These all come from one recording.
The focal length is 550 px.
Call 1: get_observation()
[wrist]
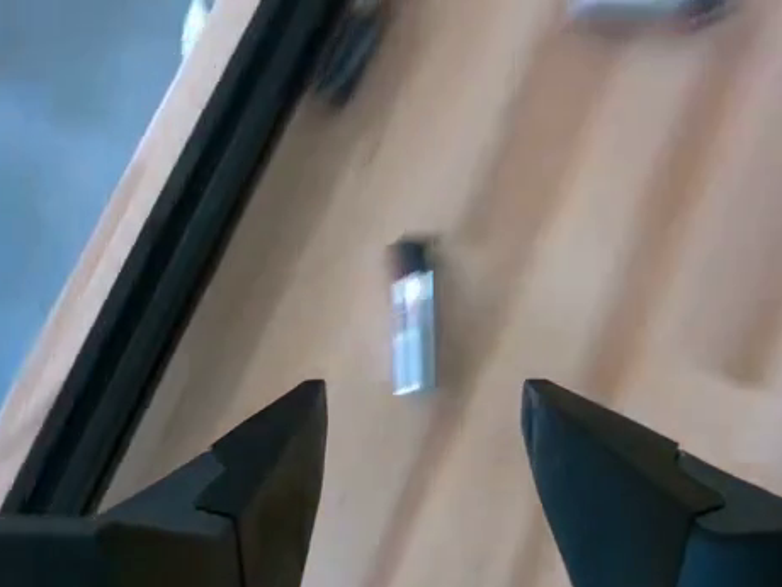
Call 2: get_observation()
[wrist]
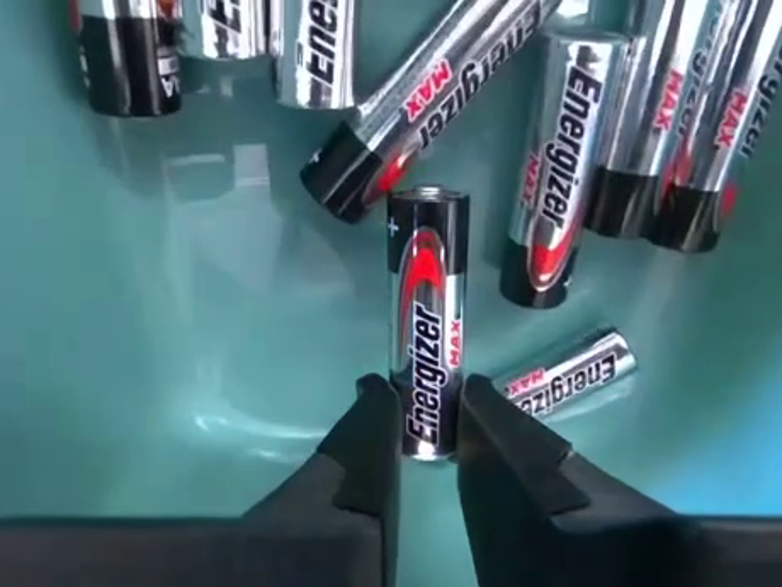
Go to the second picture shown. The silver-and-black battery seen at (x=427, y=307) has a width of 1.2 centimeters.
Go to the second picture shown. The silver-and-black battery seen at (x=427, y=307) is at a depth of 9.6 centimeters.
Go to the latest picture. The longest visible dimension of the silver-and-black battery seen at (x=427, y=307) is 4.9 centimeters.
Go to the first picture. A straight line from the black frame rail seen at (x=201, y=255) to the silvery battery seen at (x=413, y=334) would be 7.2 centimeters long.
